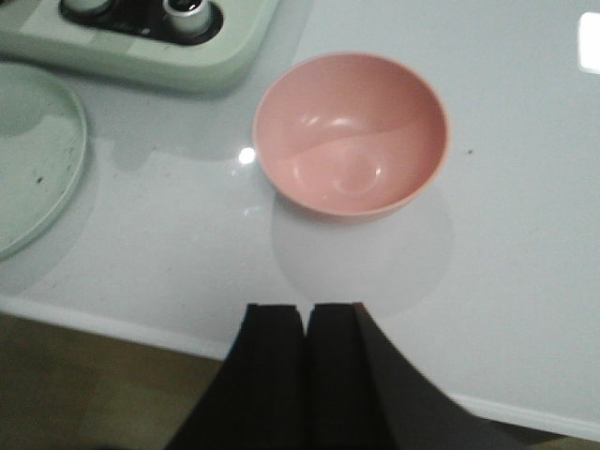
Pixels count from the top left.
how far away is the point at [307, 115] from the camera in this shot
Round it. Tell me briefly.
The point at [307, 115] appears at a camera distance of 36 cm.
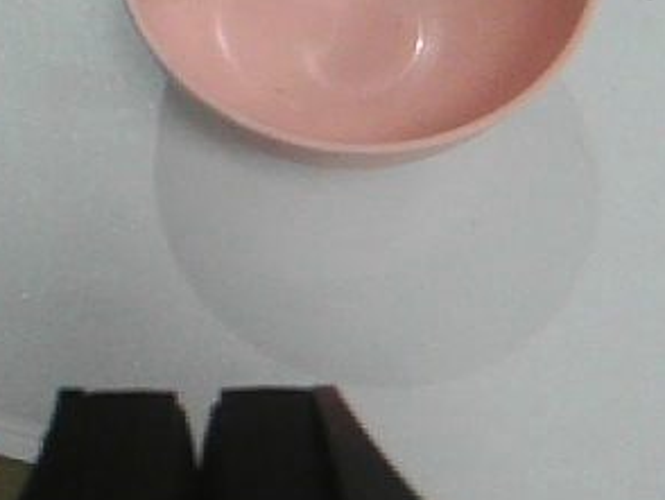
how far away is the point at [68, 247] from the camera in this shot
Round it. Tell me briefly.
The point at [68, 247] appears at a camera distance of 33 cm.
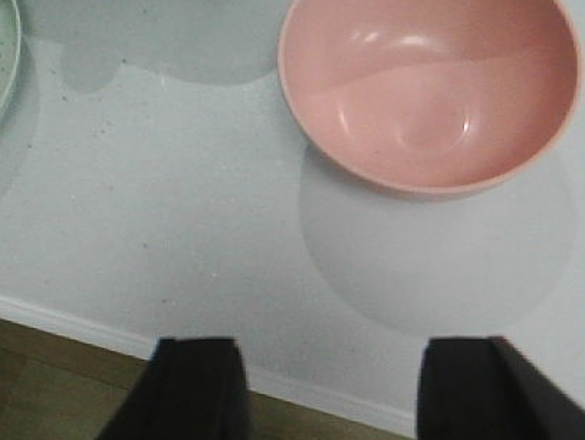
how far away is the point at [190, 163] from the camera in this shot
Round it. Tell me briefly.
The point at [190, 163] appears at a camera distance of 36 cm.
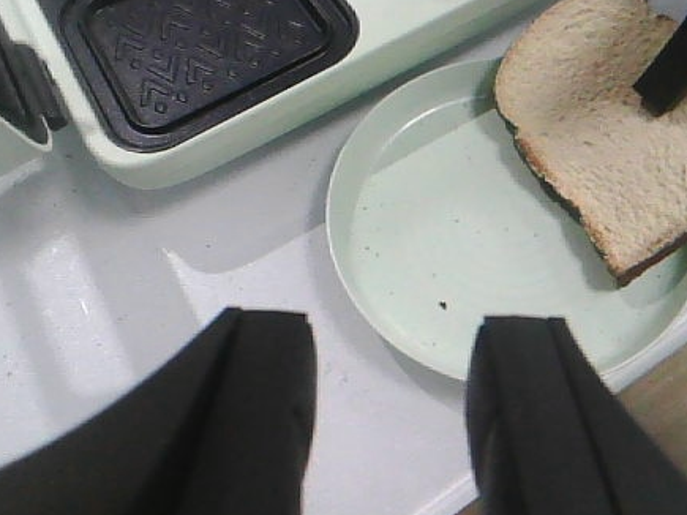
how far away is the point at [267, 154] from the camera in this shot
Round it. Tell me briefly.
The point at [267, 154] appears at a camera distance of 43 cm.
